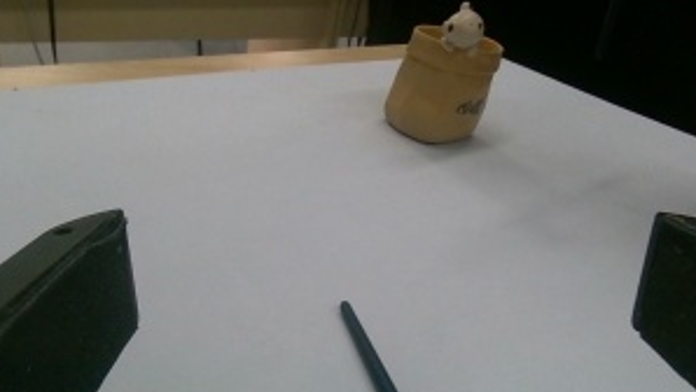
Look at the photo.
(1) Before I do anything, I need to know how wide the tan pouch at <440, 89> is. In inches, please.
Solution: About 2.9 inches.
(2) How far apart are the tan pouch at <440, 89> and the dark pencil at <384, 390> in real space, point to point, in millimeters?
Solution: About 259 millimeters.
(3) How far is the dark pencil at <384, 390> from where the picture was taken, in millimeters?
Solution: About 192 millimeters.
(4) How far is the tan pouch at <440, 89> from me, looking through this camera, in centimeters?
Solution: About 38.3 centimeters.
